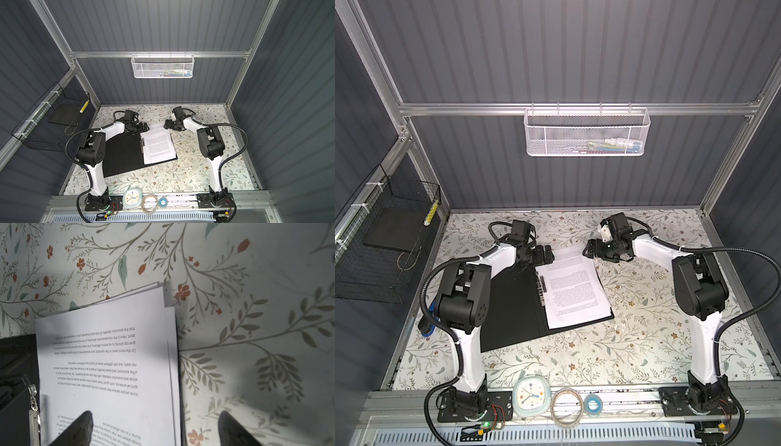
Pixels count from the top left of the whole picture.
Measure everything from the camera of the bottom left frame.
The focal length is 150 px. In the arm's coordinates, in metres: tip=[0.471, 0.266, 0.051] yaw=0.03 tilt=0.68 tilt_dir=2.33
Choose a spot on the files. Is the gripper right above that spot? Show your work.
Files: at (107, 354)
Going straight down, the gripper lands at: (174, 399)
Error right in the picture ~ -0.078 m
Error up in the picture ~ 0.032 m
Picture right, in the arm's axes = (cos(yaw), sin(yaw)) = (cos(0.03), sin(0.03)) = (1.000, 0.030)
Picture up, in the arm's axes = (-sin(yaw), cos(yaw)) = (-0.030, 1.000)
Move = error right * picture right + error up * picture up = -0.078 * (1.000, 0.030) + 0.032 * (-0.030, 1.000) = (-0.079, 0.030) m
New position = tip + move = (0.471, 0.266) + (-0.079, 0.030) = (0.392, 0.296) m
Length of the move = sqrt((-0.079)**2 + 0.030**2) = 0.085 m
Lined up (within 0.02 m)? 0.085 >= 0.02, so no
